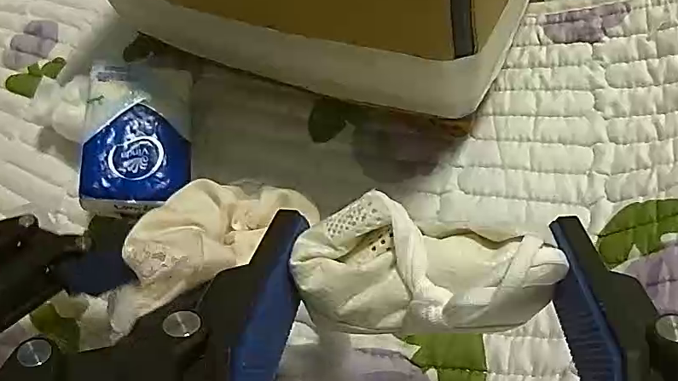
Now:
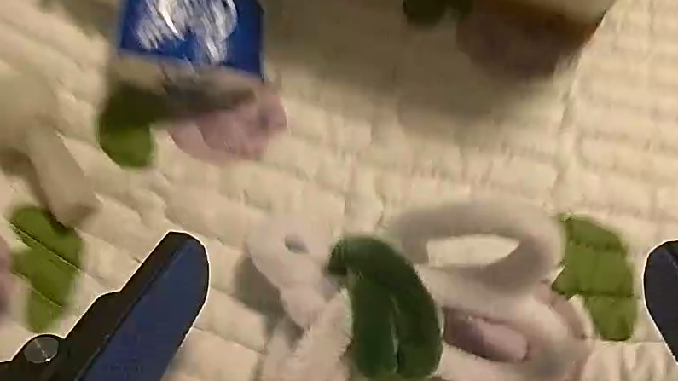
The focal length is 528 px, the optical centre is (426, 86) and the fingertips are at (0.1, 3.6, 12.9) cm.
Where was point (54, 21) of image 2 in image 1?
[49, 159]
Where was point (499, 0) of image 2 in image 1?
[383, 109]
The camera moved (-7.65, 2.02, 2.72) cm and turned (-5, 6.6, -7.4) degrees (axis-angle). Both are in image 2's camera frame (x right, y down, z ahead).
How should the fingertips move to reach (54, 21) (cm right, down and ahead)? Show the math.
In image 1: (49, 159)
Lens distortion: too large to triangulate
Depth ~ 18.5 cm
Right of the camera ~ -16.1 cm
Down from the camera ~ -2.8 cm
Offset = (right, down, depth) - fingertips = (-16.1, -2.8, 18.5) - (0.1, 3.6, 12.9) = (-16.2, -6.4, 5.6) cm
Between the fingers? no
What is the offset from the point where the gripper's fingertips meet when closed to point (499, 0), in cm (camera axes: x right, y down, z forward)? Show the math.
In image 1: (383, 109)
Lens distortion: small
With the camera's turn undone = (383, 109) rotated by (5, -6.6, 7.4) degrees = (321, 53)
Shift in x = 321 - 499 = -178 px
Pixels from centre = 321 - 426 = -105 px
Depth = (focal length * move right - pixels from centre * move ahead) / shift = (528 * (-7.65) - (-105) * 2.72) / (-178) = (-4039.2 - (-285.6)) / (-178) = -3753.6 / (-178) = 21.1 cm
Right of the camera = (x - centre x) * depth / focal length = (499 - 426) * 21.1 / 528 = 2.9 cm
Down from the camera = (y - centre y) * depth / focal length = (0 - 86) * 21.1 / 528 = -3.4 cm
Offset = (right, down, depth) - fingertips = (2.9, -3.4, 21.1) - (0.1, 3.6, 12.9) = (2.8, -7.0, 8.2) cm
Between the fingers? no
